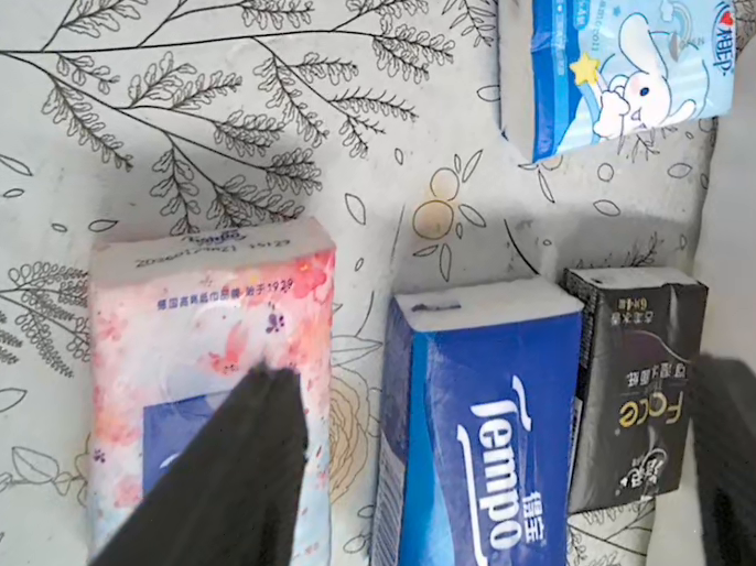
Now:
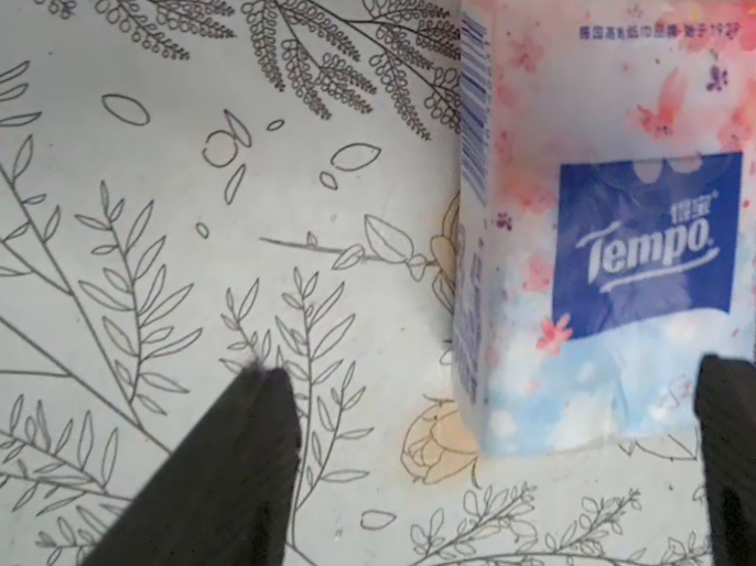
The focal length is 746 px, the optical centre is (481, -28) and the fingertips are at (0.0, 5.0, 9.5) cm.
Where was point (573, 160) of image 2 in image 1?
[154, 402]
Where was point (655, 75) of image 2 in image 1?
[222, 328]
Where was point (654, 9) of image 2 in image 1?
[221, 278]
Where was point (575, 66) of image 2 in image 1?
[154, 331]
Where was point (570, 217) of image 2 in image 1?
[153, 445]
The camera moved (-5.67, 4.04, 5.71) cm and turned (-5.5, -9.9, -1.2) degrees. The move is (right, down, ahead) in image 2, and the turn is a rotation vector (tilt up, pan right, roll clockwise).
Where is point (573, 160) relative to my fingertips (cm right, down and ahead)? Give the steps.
In image 1: (154, 402)
Lens distortion: small
Corrected for the turn = (154, 402) rotated by (5.5, 9.9, 1.2) degrees = (302, 286)
Shift in x = 302 - 573 = -271 px
Pixels from centre = 302 - 481 = -179 px
Depth = (focal length * move right - pixels from centre * move ahead) / shift = (746 * (-5.67) - (-179) * 5.71) / (-271) = (-4229.82 - (-1022.09)) / (-271) = -3207.73 / (-271) = 11.8 cm
Right of the camera ≈ 1.5 cm
Down from the camera ≈ 2.8 cm
From the fingertips = (right, down, depth) - fingertips = (1.5, 2.8, 11.8) - (0.0, 5.0, 9.5) = (1.5, -2.2, 2.3) cm
Would the fingertips close on that exact spot? no
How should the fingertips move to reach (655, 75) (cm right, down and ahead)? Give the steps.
In image 1: (222, 328)
Lens distortion: small
Corrected for the turn = (222, 328) rotated by (5.5, 9.9, 1.2) degrees = (361, 227)
Shift in x = 361 - 655 = -294 px
Pixels from centre = 361 - 481 = -120 px
Depth = (focal length * move right - pixels from centre * move ahead) / shift = (746 * (-5.67) - (-120) * 5.71) / (-294) = (-4229.82 - (-685.2)) / (-294) = -3544.62 / (-294) = 12.1 cm
Right of the camera ≈ 2.8 cm
Down from the camera ≈ 1.5 cm
From the fingertips = (right, down, depth) - fingertips = (2.8, 1.5, 12.1) - (0.0, 5.0, 9.5) = (2.8, -3.5, 2.6) cm
Would the fingertips close on that exact spot? no
